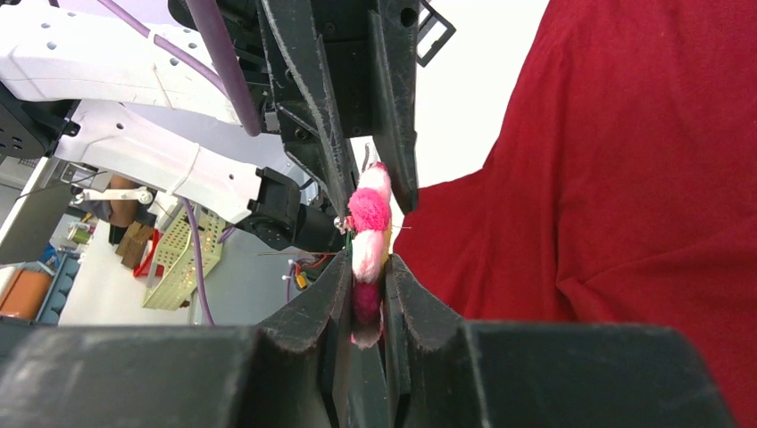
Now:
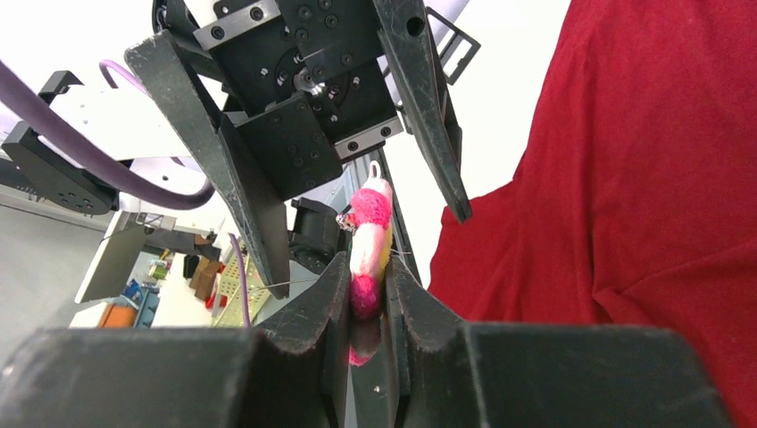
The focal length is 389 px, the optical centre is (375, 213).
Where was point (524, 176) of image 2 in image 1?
[494, 166]
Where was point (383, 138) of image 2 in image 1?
moved
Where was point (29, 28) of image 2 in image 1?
out of view
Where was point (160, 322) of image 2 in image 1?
[80, 291]
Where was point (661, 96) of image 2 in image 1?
[631, 102]
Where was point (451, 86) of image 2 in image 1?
[421, 68]
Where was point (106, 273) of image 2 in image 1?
[22, 234]
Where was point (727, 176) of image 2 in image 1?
[684, 182]
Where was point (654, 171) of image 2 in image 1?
[620, 172]
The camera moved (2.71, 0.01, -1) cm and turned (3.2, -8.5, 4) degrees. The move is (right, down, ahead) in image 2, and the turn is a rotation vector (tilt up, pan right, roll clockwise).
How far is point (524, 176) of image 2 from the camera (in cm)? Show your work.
Match in image 1: (494, 166)
Lens distortion: small
Without the rotation = (494, 166) rotated by (-3.2, 8.5, -4) degrees = (557, 175)
Parallax in x = 557 − 524 = 33 px
Pixels from centre = 557 − 375 = 182 px
Depth = (focal length × move right − pixels from centre × move ahead) ÷ parallax = (389 × 2.71 − 182 × (-1)) ÷ 33 = (1054.19 − (-182)) ÷ 33 = 1236.19 ÷ 33 = 37.5 cm
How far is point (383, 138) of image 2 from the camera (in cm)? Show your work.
Match in image 1: it moved, so can't triangulate
Depth ≈ 21.6 cm
